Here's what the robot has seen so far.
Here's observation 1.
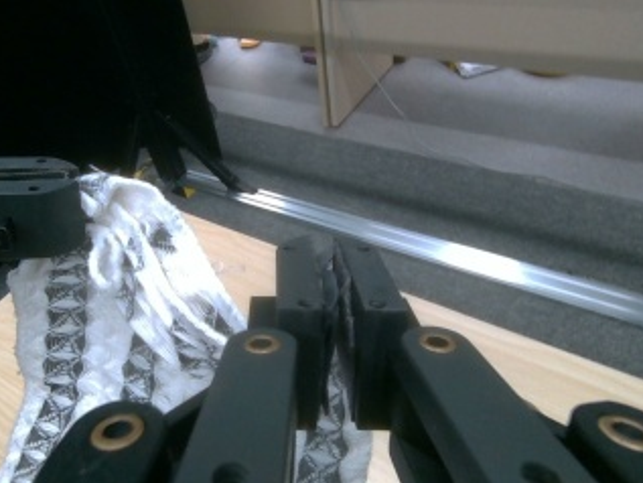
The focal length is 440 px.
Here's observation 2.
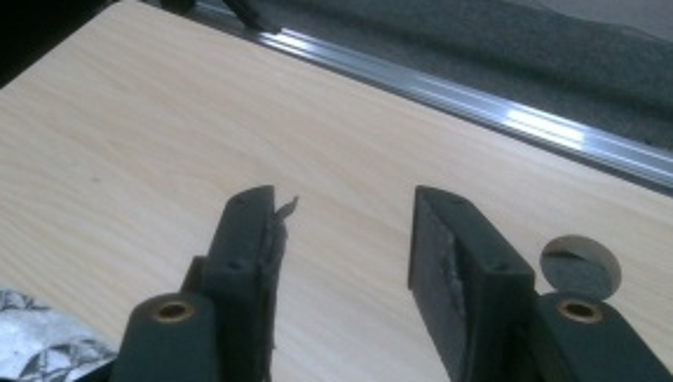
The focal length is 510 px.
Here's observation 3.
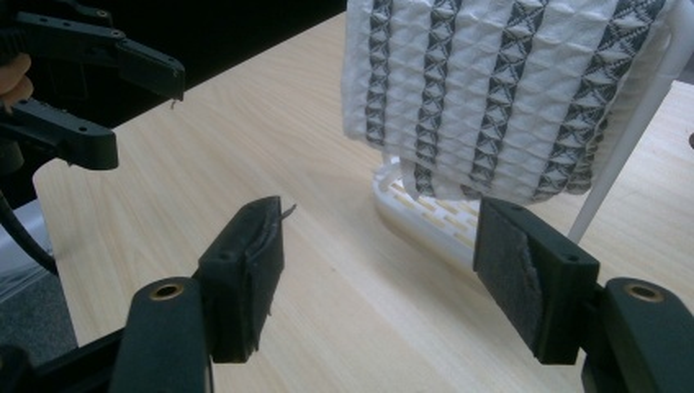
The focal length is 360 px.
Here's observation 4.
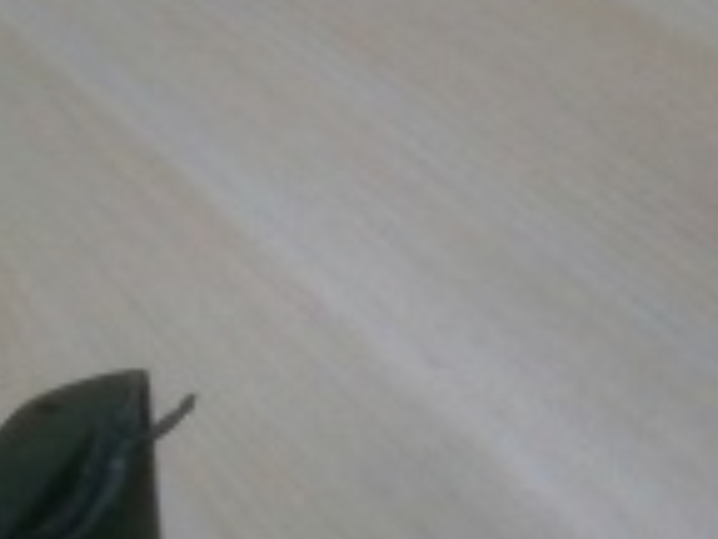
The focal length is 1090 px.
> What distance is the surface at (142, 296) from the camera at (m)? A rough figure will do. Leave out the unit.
0.2
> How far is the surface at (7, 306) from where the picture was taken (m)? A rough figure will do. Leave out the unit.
0.2
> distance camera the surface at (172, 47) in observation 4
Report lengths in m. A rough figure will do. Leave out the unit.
0.2
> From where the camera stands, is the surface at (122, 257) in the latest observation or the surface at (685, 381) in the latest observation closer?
surface at (685, 381) in the latest observation
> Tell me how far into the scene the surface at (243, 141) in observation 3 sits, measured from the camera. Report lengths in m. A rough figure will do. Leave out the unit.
0.4
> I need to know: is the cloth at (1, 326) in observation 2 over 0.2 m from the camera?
no
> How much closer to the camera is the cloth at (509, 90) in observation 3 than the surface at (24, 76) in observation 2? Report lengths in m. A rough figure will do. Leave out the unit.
0.3
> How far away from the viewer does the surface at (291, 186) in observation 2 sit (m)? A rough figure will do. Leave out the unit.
0.4
